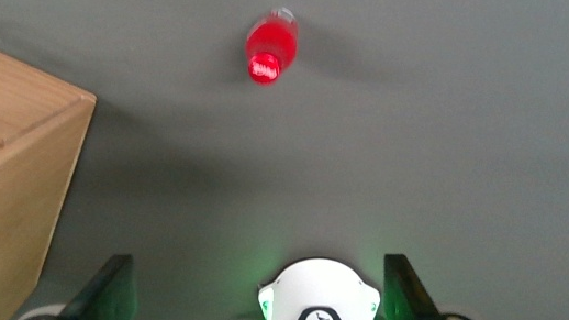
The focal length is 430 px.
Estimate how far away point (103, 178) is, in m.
0.62
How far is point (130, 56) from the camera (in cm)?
54.8
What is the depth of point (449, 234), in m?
0.63
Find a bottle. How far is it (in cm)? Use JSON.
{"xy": [271, 40], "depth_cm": 38.9}
